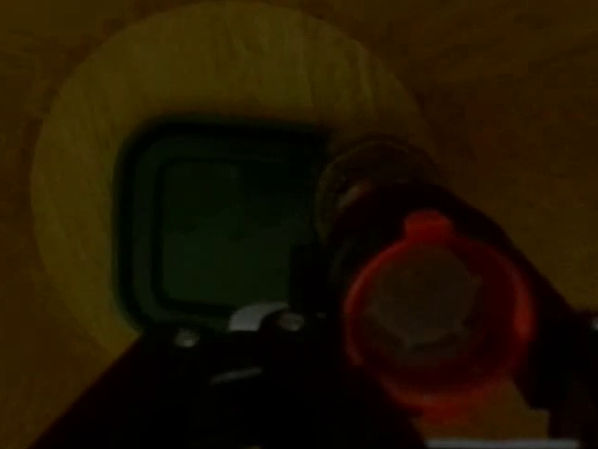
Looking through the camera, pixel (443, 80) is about 9 inches away.
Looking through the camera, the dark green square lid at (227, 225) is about 10 inches away.
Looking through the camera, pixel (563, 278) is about 8 inches away.
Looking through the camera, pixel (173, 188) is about 10 inches away.
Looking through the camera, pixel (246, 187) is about 10 inches away.
